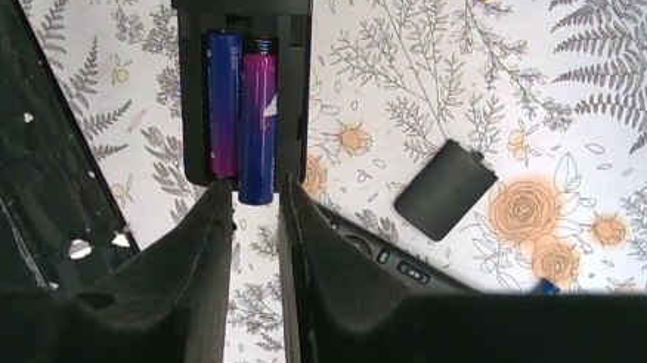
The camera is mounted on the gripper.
Tell me which way, left or right, the TCP should go for the black remote control at 409,269. Tell me briefly. From what I can see, right.
How far does the hand have to reach forward to get level with the purple-blue battery at 257,121 in centimetres? Answer in a sentence. That'd be 2.2 cm.
How much more must the gripper move forward for its fingers to be level with the black remote control at 409,269 in centimetres? Tell me briefly. About 7.6 cm, forward only.
